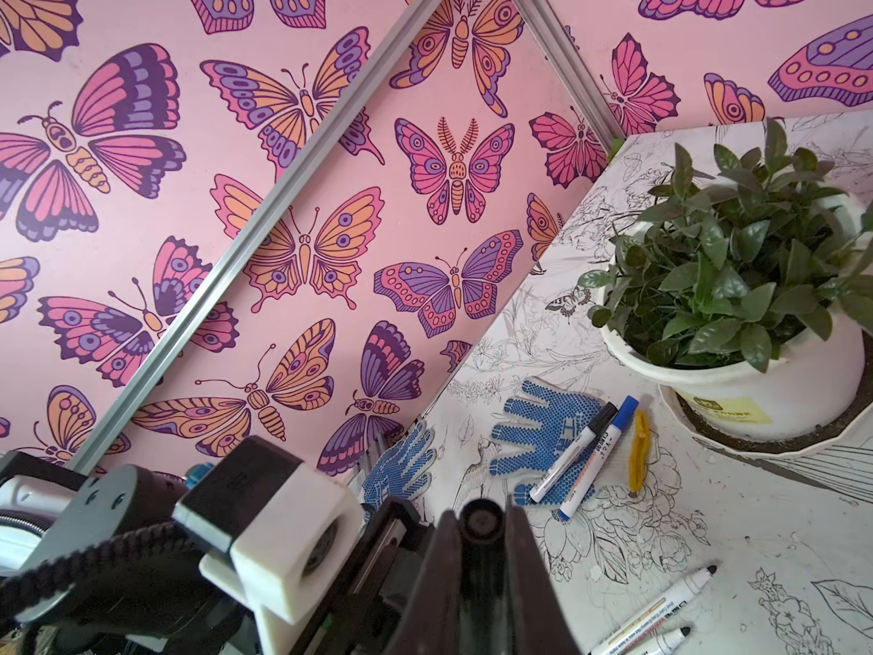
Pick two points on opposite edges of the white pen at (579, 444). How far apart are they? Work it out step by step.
Real size ≈ 13.3 cm
Edges: (531, 499), (614, 406)
Size in pixels = √((614 − 531)² + (499 − 406)²) = 125 px
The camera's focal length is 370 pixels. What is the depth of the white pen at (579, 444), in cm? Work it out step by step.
Depth = focal length × real size / size in pixels = 370 × 13.3 / 125 = 39.4 cm
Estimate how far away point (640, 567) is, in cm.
32.2
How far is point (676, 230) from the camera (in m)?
0.23
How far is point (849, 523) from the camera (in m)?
0.25
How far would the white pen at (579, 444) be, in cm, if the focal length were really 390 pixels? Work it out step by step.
Depth = focal length × real size / size in pixels = 390 × 13.3 / 125 = 41.5 cm
